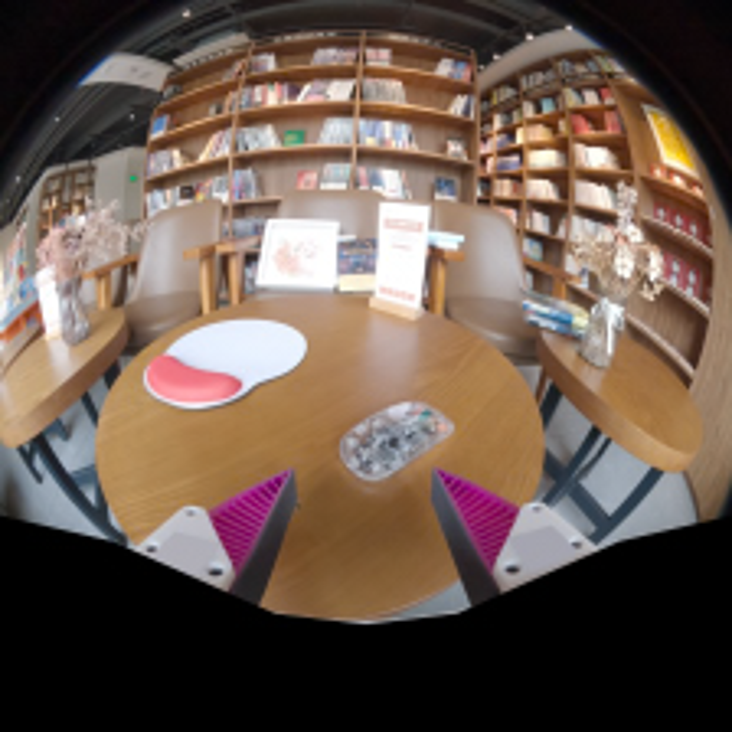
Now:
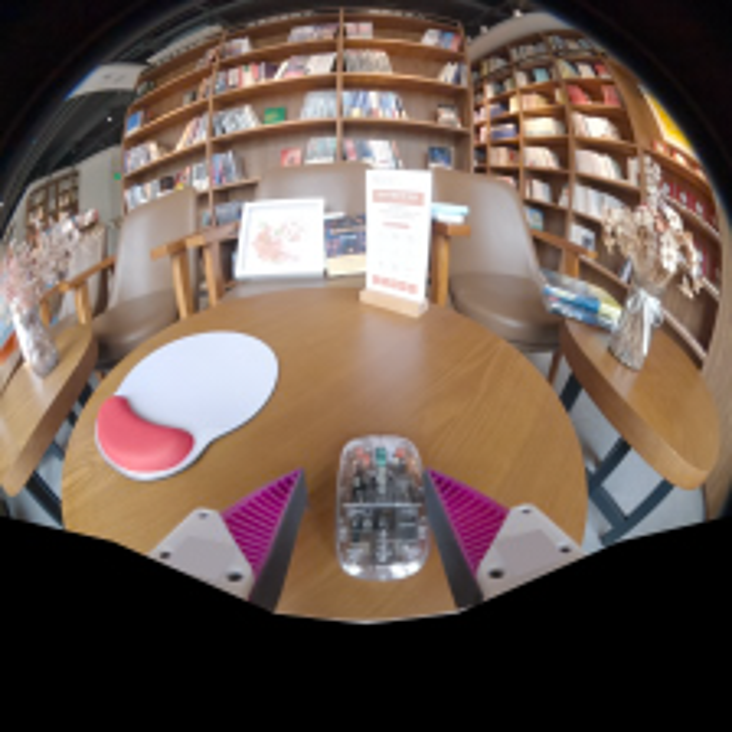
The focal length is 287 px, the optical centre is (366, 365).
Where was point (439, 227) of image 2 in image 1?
[437, 252]
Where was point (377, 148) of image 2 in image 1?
[387, 177]
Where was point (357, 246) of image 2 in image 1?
[366, 266]
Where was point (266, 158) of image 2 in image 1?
[283, 178]
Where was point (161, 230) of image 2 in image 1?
[187, 235]
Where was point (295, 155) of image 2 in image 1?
[311, 178]
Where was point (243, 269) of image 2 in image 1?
[263, 279]
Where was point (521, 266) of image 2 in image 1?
[512, 291]
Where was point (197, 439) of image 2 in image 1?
[244, 382]
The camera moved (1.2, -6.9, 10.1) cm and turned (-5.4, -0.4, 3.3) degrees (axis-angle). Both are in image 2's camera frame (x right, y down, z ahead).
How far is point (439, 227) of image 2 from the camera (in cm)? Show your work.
In image 1: (437, 252)
Lens distortion: too large to triangulate
Estimated depth ≈ 66.4 cm
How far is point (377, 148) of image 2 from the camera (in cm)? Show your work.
In image 1: (387, 177)
Lens distortion: too large to triangulate
Estimated depth ≈ 145.9 cm
